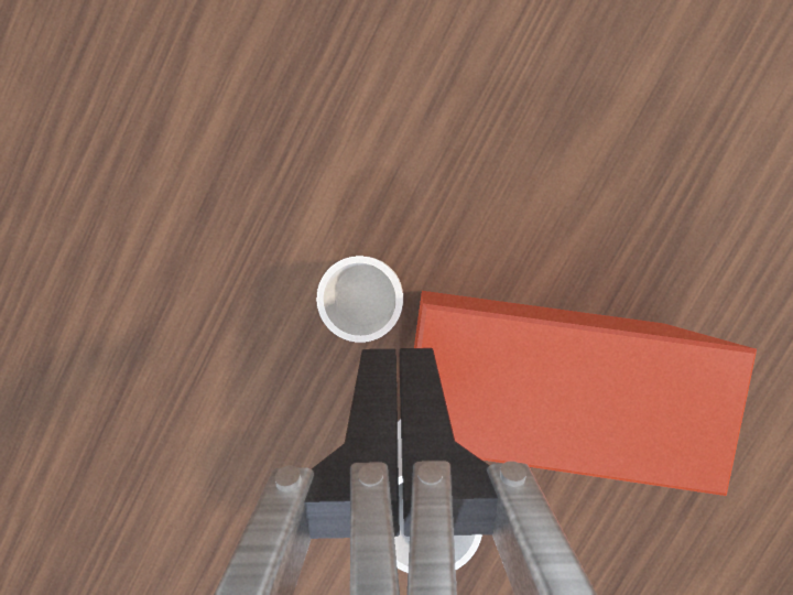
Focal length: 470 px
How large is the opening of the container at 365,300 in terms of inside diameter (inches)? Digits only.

1

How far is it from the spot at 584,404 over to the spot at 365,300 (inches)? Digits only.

4

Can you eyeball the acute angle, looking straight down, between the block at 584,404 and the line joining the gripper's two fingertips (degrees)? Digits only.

9

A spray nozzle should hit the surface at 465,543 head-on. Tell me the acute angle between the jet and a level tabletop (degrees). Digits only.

2

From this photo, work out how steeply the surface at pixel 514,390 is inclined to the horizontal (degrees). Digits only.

0

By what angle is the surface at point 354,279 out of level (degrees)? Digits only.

0

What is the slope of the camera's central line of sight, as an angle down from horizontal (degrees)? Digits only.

84

